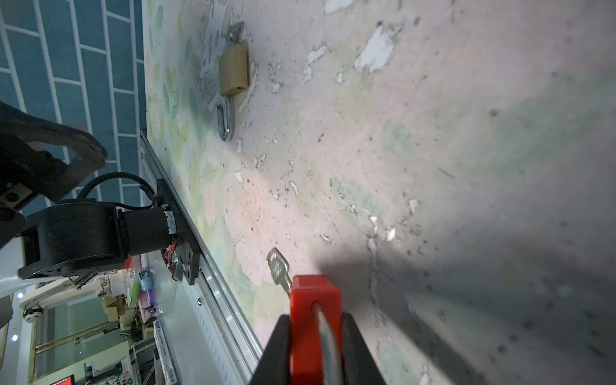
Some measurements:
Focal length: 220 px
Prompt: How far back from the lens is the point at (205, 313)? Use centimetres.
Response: The camera is 30.3 centimetres from the point at (205, 313).

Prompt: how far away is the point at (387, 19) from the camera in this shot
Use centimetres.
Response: Roughly 8.9 centimetres.

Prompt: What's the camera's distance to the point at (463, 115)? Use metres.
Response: The depth is 0.075 metres.

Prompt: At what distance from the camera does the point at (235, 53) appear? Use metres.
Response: Maybe 0.160 metres.

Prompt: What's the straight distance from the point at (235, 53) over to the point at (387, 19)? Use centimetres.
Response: roughly 11.8 centimetres

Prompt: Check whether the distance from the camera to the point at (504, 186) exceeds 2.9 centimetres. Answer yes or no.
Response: yes

